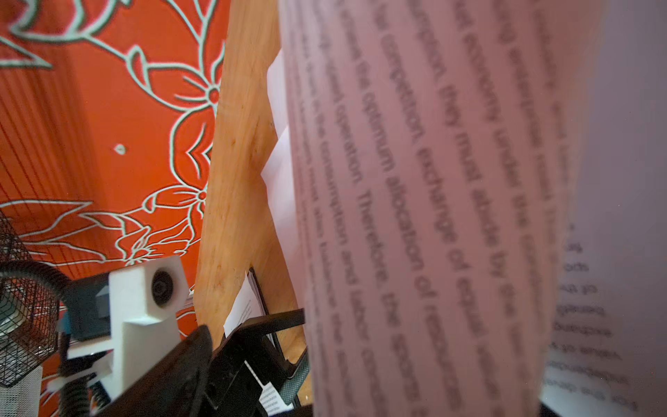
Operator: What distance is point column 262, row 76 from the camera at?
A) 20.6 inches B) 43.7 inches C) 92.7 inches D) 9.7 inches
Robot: D) 9.7 inches
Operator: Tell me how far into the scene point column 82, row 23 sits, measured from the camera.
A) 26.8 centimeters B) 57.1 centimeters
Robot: A) 26.8 centimeters
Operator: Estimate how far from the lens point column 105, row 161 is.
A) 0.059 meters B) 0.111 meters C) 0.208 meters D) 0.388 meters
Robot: D) 0.388 meters
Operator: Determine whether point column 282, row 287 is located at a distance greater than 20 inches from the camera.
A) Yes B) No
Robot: B) No
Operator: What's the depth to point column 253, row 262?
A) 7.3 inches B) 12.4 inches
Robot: B) 12.4 inches
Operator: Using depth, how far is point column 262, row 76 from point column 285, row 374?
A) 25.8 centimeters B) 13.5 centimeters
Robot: A) 25.8 centimeters
